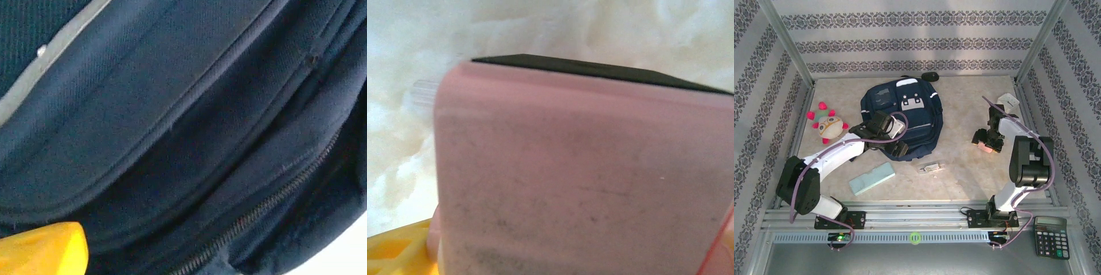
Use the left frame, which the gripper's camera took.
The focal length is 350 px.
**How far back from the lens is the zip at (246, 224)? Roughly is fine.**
From the viewpoint of this photo, the zip at (246, 224) is 13 centimetres away.

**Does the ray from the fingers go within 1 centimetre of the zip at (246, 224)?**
no

